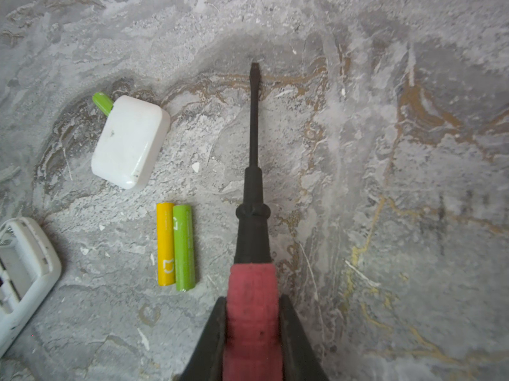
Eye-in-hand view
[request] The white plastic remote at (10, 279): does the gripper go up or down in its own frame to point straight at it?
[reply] Go down.
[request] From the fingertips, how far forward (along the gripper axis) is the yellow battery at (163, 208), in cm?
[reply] Approximately 4.2 cm.
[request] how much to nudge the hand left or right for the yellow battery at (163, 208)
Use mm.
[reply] It comes to 48 mm to the left.
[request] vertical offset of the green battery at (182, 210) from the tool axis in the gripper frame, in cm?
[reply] The gripper should go 2.2 cm up.
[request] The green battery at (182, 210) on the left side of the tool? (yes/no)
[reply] yes
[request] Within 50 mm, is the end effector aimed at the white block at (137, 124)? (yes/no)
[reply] no
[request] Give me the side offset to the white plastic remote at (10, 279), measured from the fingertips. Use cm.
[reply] About 15.9 cm to the left.
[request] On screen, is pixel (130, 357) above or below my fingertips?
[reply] Pixel (130, 357) appears below the fingertips in the picture.
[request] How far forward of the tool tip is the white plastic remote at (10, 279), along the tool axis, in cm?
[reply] Approx. 4.1 cm.
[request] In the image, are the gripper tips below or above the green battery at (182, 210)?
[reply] The gripper tips appear below the green battery at (182, 210) in the image.
